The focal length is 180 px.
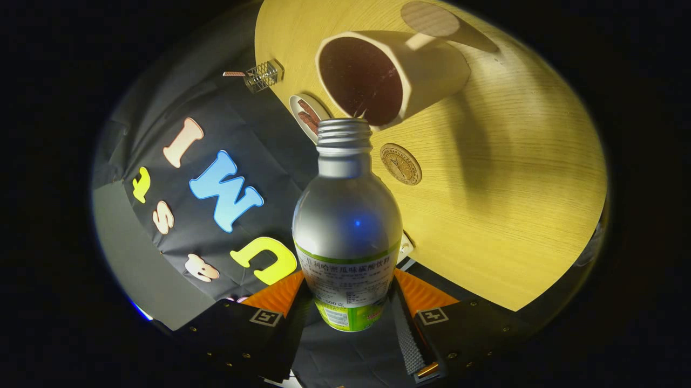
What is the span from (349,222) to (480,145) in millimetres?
177

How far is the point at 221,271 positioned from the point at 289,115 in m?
0.935

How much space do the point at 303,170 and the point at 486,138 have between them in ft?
2.196

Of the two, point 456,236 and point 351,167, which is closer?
point 351,167

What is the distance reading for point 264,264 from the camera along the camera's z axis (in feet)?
2.362

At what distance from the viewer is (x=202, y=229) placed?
60.0 centimetres

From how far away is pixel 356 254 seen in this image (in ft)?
0.260

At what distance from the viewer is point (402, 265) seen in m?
0.973

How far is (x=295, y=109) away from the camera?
17.65 inches

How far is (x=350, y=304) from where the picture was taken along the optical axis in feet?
0.319

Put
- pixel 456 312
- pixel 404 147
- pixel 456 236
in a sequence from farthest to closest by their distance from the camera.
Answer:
1. pixel 456 236
2. pixel 404 147
3. pixel 456 312

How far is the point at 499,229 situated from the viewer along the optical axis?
195 millimetres

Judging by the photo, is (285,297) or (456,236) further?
(456,236)

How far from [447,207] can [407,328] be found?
0.886 ft

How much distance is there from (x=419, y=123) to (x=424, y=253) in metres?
0.489

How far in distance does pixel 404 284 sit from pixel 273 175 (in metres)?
0.695

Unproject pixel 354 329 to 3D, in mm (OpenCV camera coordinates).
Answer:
(2, 136, 121)

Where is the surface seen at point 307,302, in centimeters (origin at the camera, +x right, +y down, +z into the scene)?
(-3.4, 9.1, 11.5)

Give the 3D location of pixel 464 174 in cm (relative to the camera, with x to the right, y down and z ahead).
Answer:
(15.0, -4.0, 20.0)

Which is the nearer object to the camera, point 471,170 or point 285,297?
point 285,297

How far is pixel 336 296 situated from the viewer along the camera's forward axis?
0.309 feet

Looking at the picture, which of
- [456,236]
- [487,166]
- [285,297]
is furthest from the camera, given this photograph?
[456,236]

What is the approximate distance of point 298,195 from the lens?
0.717 m
